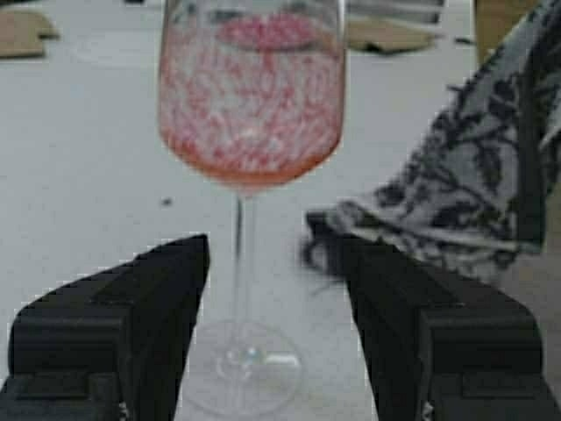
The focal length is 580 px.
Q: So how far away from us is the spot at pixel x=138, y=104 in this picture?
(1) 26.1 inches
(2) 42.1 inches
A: (1) 26.1 inches
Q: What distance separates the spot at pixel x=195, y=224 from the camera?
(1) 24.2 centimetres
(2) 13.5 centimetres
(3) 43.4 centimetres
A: (3) 43.4 centimetres
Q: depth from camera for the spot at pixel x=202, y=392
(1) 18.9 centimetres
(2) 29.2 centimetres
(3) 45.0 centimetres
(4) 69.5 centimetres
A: (2) 29.2 centimetres
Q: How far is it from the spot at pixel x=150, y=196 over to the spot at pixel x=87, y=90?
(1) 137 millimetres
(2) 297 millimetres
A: (2) 297 millimetres
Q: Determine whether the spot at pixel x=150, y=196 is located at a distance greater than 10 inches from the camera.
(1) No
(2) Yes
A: (2) Yes
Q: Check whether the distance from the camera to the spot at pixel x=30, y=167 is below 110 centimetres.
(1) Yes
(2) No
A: (1) Yes
